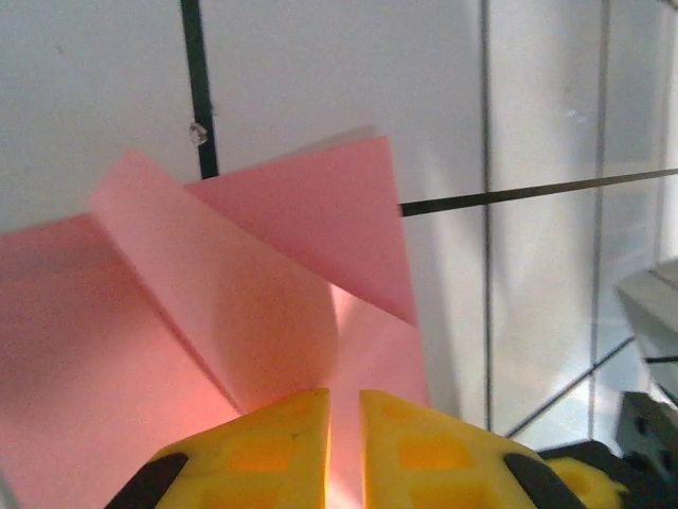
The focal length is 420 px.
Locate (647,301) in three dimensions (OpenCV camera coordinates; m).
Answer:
(0.087, 0.012, 0.116)

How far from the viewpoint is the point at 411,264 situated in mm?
127

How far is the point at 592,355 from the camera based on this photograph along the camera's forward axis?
0.223 metres

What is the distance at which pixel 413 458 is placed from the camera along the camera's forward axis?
0.235ft

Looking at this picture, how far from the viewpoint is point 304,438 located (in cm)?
6.9

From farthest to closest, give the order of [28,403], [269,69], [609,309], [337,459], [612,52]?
[609,309], [612,52], [337,459], [269,69], [28,403]

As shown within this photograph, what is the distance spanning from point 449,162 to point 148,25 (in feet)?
0.300

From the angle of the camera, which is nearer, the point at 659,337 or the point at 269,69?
the point at 269,69

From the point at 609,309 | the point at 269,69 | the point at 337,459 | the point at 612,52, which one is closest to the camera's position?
the point at 269,69

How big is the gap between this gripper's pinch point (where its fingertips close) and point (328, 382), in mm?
17

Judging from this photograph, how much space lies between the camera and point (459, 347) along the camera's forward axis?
146mm

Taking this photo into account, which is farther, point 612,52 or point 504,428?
point 612,52

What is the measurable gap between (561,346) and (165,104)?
0.197 meters

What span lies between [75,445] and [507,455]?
2.94 inches

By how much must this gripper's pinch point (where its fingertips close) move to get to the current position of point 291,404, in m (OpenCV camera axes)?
(-0.010, -0.005, -0.012)

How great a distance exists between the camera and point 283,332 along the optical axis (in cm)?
10.0

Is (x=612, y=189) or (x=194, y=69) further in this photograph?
(x=612, y=189)

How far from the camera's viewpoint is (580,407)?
0.220m

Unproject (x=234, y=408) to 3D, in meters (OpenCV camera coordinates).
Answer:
(-0.023, 0.034, 0.094)

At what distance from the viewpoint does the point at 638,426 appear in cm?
15.2

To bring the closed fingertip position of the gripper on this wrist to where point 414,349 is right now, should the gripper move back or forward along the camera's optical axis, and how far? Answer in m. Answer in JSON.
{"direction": "forward", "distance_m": 0.037}

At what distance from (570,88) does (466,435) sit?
0.169 metres

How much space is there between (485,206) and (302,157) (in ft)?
0.257

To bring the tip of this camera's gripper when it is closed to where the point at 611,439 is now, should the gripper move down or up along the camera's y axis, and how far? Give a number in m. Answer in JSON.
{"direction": "down", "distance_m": 0.078}

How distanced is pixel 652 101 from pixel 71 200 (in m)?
0.299

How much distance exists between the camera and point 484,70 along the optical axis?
14.0 centimetres

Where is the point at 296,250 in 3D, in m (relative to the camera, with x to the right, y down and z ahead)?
(-0.010, -0.001, 0.100)
